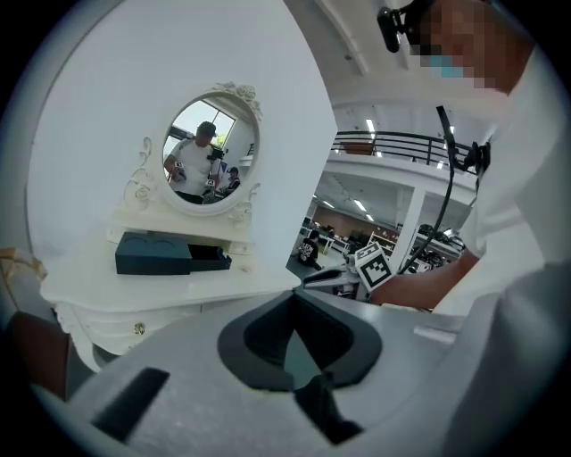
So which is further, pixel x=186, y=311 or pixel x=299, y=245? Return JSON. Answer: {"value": "pixel x=299, y=245"}
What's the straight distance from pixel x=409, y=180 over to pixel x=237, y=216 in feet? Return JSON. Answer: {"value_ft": 10.2}
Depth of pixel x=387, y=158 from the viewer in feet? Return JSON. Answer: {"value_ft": 7.6}
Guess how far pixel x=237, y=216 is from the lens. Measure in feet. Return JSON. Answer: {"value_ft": 2.5}
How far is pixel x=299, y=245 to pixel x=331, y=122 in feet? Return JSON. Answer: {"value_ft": 9.2}
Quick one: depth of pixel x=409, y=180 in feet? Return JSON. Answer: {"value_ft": 6.8}
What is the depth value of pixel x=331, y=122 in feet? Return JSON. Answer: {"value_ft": 3.6}
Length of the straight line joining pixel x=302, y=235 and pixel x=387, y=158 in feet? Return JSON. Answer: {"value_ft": 9.0}
